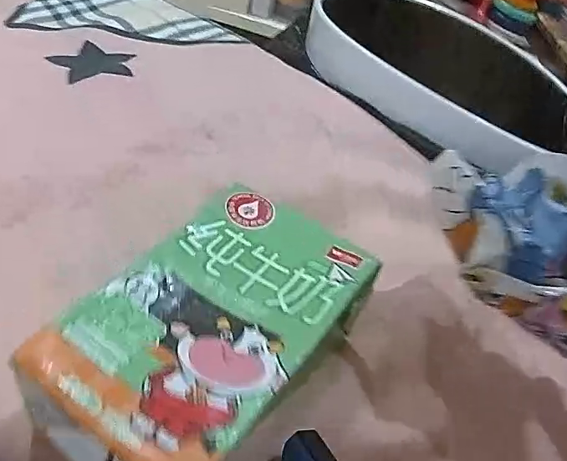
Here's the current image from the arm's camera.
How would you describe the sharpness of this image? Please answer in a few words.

Somewhat blurry, with soft detail

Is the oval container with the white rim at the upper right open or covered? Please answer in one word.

Open

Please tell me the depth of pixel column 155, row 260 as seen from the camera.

11.6 centimetres

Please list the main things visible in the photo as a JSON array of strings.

["green and orange carton with a cartoon cow", "pink cloth with a dark star", "checked fabric", "oval container with a white rim and dark interior", "multicoloured patterned item"]

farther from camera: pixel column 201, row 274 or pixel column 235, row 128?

pixel column 235, row 128

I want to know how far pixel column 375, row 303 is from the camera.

17.1 centimetres

